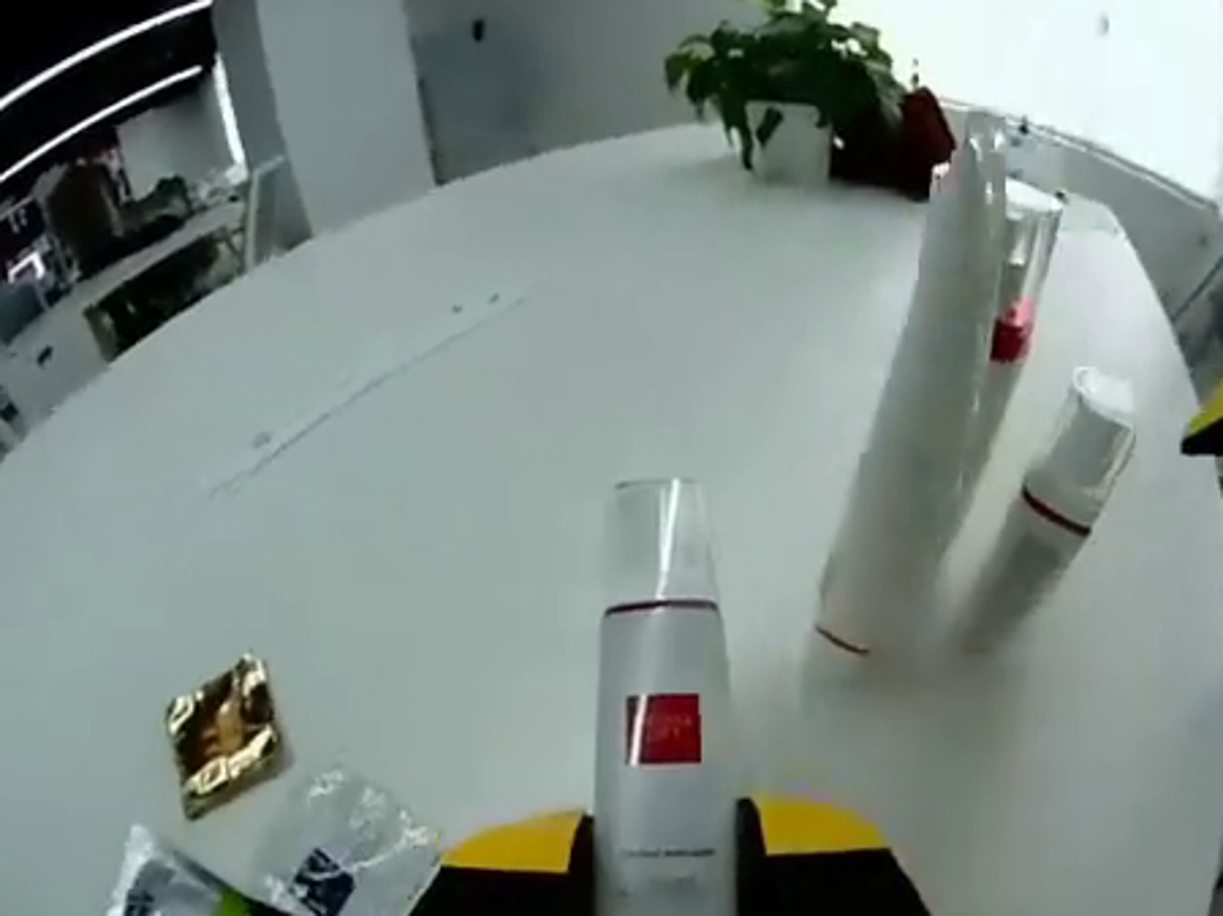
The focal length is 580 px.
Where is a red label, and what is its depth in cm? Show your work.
Position in the image: (659, 718)
Edge pixels: (626, 729), (699, 729)
Span in the image = 699 - 626 = 73 px
True span ≈ 1.4 cm
Depth = focal length × true span / span in the image = 580 × 1.4 / 73 = 11.1 cm
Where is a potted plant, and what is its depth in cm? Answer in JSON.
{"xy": [792, 80], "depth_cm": 59.2}
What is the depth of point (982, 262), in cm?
8.2
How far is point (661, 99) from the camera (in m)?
2.076
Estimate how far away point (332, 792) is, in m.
0.185
